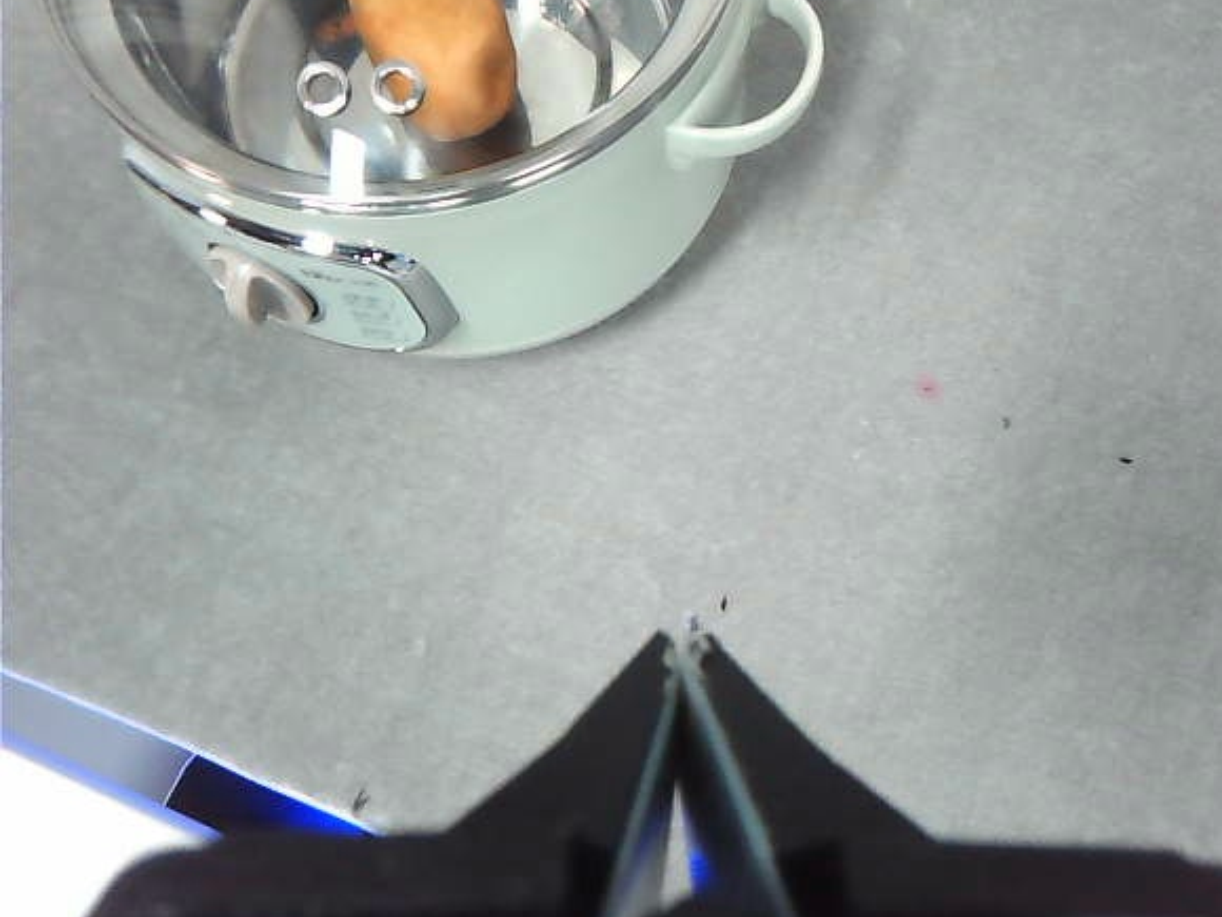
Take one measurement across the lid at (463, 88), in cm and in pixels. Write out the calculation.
Real span ≈ 17.9 cm
Opposite edges: (95, 88), (666, 88)
Apparent span = 666 - 95 = 571 px
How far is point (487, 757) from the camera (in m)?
0.379
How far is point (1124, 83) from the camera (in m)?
0.468
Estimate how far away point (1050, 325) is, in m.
0.433
